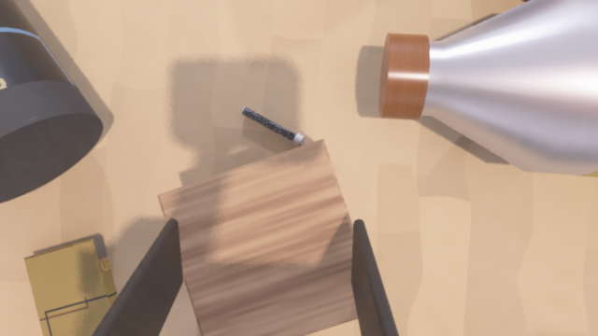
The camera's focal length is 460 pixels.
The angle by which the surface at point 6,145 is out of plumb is 0 deg.
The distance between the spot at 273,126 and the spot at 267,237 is 6.5 cm.
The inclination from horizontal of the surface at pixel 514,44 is 32 deg.
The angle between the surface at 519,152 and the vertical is 18 deg.
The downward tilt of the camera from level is 85 deg.
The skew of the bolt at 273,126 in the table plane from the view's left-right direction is 29 deg.
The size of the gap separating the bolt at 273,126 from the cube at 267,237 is 0.5 cm.
